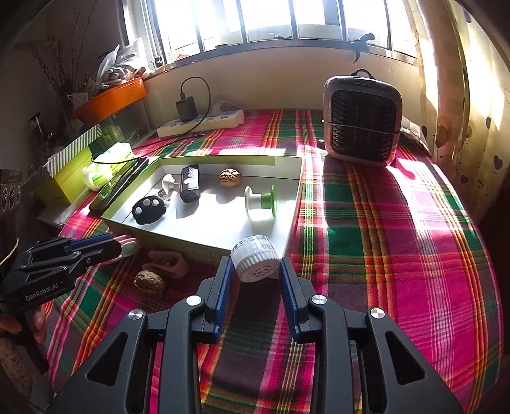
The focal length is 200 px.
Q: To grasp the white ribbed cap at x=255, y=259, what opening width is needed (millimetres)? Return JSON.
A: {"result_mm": 25}
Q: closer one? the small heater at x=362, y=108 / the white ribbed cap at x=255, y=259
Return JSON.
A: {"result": "white ribbed cap"}
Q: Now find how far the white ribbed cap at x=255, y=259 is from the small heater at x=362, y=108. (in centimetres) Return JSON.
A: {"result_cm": 24.0}
